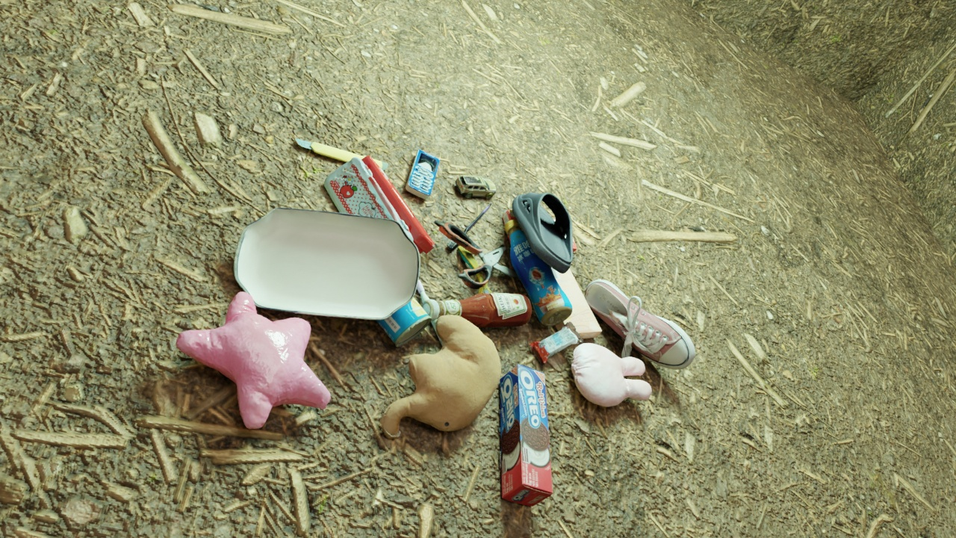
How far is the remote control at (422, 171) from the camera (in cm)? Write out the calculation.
Opposite edges: (431, 154), (414, 195)
True size across the view: about 8.5 cm
Size in the image = sqrt((431 - 414)^2 + (195 - 154)^2) = 44 px
Focal length: about 690 px
Distance from the camera = focal length * true size / size in the image = 690 * 8.5 / 44 = 133.3 cm
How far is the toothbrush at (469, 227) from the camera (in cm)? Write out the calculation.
Opposite edges: (491, 206), (446, 251)
True size across the view: about 12.2 cm
Size in the image = sqrt((491 - 446)^2 + (251 - 206)^2) = 64 px
Distance from the camera = focal length * true size / size in the image = 690 * 12.2 / 64 = 131.5 cm
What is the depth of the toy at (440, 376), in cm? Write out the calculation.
Opposite edges: (474, 324), (391, 438)
True size across the view: about 20.7 cm
Size in the image = sqrt((474 - 391)^2 + (438 - 324)^2) = 141 px
Distance from the camera = focal length * true size / size in the image = 690 * 20.7 / 141 = 101.3 cm
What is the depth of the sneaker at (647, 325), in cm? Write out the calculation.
Opposite edges: (585, 289), (691, 362)
True size across the view: about 24.2 cm
Size in the image = sqrt((691 - 585)^2 + (362 - 289)^2) = 129 px
Distance from the camera = focal length * true size / size in the image = 690 * 24.2 / 129 = 129.4 cm
